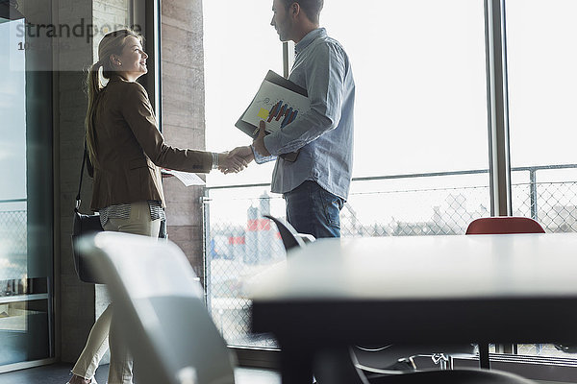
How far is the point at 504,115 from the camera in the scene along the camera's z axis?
3285mm

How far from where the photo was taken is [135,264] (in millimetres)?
778

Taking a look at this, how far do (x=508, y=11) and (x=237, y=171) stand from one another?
1602mm

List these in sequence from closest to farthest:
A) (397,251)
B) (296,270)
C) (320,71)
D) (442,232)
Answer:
(296,270)
(397,251)
(320,71)
(442,232)

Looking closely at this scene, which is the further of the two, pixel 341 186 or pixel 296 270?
pixel 341 186

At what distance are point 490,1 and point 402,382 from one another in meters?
2.70

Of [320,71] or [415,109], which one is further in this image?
[415,109]

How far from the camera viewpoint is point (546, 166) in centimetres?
322

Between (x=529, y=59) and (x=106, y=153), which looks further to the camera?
(x=529, y=59)

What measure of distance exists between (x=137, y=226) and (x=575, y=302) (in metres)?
2.40

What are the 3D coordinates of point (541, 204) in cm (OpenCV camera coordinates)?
(126, 6, 328)

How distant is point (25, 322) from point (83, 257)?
1.19m

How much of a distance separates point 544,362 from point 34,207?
9.86ft

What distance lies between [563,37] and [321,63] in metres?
1.46

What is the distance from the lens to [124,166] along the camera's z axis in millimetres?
2723

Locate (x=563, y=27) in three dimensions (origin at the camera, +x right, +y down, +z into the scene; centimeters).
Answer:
(133, -80, 318)

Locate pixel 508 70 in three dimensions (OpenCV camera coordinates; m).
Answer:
(1.11, -0.61, 3.31)

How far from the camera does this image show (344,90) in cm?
255

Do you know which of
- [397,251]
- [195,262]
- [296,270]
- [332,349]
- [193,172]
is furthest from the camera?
[195,262]

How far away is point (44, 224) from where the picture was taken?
4.08 m

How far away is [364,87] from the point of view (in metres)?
3.66

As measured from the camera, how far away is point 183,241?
4359mm

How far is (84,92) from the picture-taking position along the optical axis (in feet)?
13.4
